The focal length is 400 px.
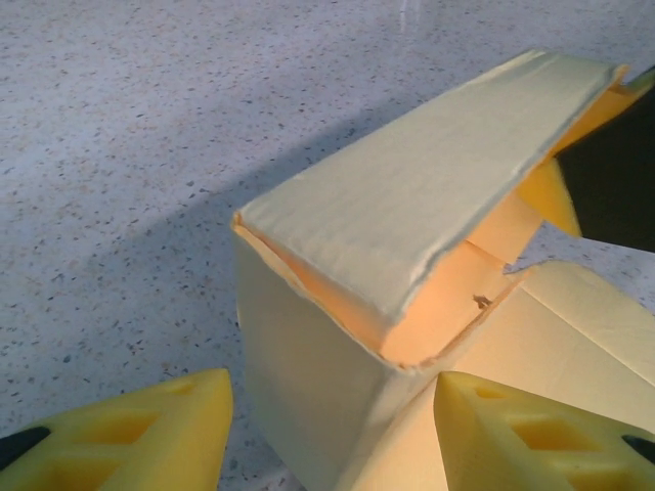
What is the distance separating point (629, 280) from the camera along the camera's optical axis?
22.1cm

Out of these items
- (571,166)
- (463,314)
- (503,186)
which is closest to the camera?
(503,186)

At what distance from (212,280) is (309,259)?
5.35 inches

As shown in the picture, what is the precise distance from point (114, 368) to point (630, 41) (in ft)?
1.514

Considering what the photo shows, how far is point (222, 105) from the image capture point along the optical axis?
0.886 ft

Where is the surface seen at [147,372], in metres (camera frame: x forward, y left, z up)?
(0.179, 0.081, -0.058)

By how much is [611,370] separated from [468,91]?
0.150 metres

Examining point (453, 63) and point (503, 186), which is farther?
point (453, 63)

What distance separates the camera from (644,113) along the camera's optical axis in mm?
120

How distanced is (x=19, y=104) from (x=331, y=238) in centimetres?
28.1

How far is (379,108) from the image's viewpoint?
0.279 m

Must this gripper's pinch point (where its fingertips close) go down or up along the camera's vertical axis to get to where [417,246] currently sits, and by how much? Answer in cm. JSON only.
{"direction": "up", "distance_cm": 3.4}

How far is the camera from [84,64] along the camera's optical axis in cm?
28.2

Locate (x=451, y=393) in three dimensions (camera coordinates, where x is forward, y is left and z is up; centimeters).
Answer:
(8.2, -2.6, -3.1)

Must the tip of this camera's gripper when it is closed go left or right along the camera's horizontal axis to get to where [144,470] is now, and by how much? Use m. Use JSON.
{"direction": "left", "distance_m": 0.027}

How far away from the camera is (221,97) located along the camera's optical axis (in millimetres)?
274

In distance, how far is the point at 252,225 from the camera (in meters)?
0.089

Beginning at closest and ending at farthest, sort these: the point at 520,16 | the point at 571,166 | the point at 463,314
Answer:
the point at 571,166
the point at 463,314
the point at 520,16

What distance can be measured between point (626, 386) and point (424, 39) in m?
0.281

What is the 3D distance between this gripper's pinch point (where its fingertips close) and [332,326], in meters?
0.022

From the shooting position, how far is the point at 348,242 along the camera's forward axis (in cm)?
8.4

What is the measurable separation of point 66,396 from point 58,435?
135 mm

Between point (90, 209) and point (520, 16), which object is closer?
point (90, 209)

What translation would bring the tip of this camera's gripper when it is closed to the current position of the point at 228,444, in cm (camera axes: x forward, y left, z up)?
(7.4, 4.3, -5.0)

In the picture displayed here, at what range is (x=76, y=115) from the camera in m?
0.257

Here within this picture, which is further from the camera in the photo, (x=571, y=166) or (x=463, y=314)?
(x=463, y=314)

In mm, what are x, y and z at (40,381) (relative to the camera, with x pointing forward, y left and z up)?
(174, 127, -60)
